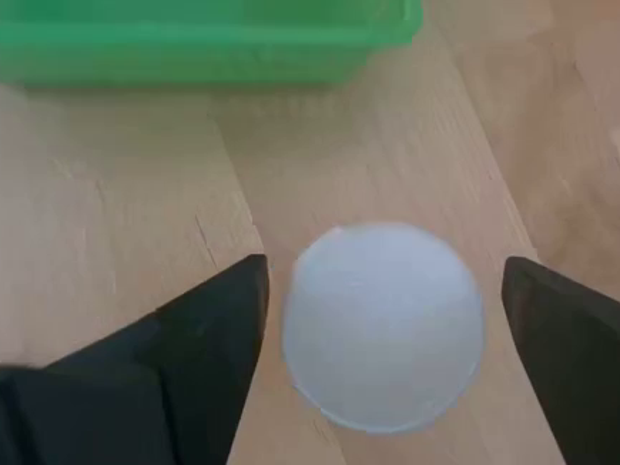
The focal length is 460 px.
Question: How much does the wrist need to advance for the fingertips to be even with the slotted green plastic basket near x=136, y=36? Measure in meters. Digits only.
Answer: 0.024

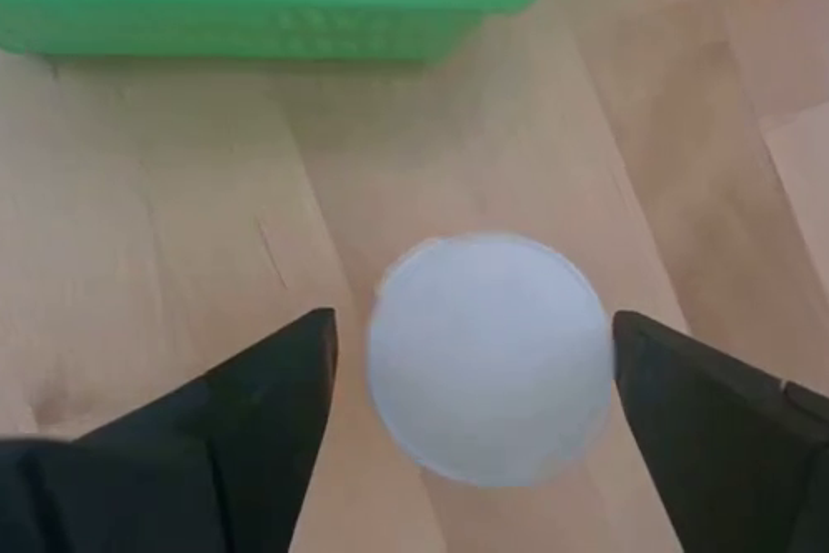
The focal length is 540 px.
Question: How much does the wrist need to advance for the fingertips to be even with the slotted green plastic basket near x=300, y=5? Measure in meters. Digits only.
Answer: 0.022

